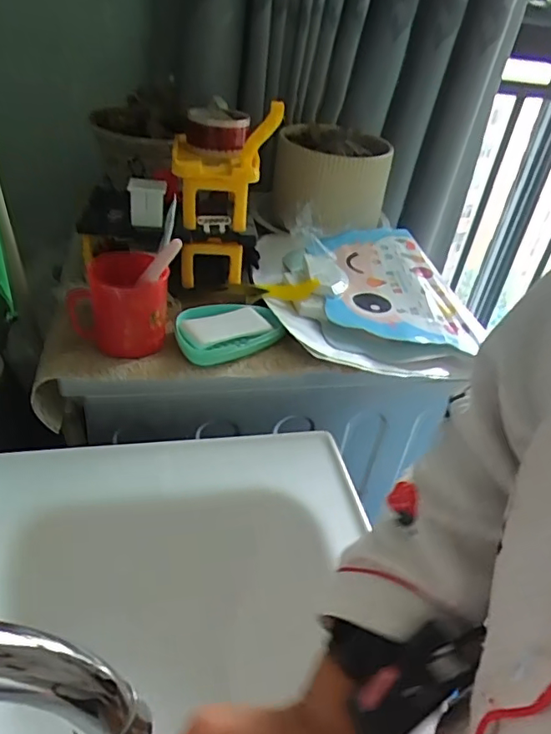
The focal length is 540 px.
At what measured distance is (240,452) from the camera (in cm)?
58.8

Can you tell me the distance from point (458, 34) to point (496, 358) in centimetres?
87.2

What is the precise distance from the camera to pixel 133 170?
0.783m

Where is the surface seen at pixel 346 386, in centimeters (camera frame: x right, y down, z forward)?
(8.8, 2.4, 67.6)

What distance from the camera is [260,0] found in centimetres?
86.4

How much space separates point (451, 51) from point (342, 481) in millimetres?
826

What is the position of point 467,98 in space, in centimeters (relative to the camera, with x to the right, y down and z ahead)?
(36.0, -50.2, 101.8)

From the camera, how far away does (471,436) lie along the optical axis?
330mm

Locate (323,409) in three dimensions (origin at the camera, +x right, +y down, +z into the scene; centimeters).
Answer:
(6.1, 5.3, 68.8)

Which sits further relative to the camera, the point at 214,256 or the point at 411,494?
the point at 214,256

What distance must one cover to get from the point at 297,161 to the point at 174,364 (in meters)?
0.457

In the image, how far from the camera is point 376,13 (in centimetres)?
94.1

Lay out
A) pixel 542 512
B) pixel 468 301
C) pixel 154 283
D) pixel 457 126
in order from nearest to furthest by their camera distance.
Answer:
pixel 542 512, pixel 154 283, pixel 457 126, pixel 468 301

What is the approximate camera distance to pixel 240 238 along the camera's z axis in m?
0.687

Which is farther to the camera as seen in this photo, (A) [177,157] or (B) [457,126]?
(B) [457,126]

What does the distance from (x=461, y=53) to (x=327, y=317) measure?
2.053 ft

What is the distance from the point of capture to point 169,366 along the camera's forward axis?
60.7 centimetres

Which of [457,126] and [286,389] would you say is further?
[457,126]

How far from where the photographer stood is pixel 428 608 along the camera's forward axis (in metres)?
0.313

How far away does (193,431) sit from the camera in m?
0.668

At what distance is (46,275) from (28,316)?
0.274 metres

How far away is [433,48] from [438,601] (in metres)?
0.988

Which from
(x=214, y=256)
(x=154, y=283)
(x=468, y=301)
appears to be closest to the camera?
(x=154, y=283)
